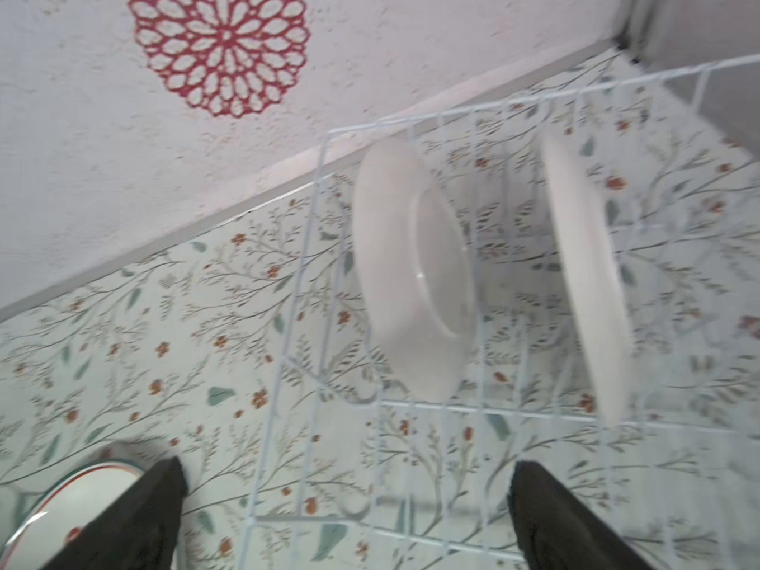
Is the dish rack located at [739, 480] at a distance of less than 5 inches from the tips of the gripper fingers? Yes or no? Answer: no
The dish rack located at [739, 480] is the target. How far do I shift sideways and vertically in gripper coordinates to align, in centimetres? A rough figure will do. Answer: right 25 centimetres, then down 13 centimetres
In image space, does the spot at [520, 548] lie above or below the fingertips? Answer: below
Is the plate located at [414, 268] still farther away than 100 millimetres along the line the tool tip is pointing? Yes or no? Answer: yes
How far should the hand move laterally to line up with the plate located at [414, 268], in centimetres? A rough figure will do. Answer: right 4 centimetres
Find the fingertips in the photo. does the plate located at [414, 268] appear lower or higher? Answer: higher
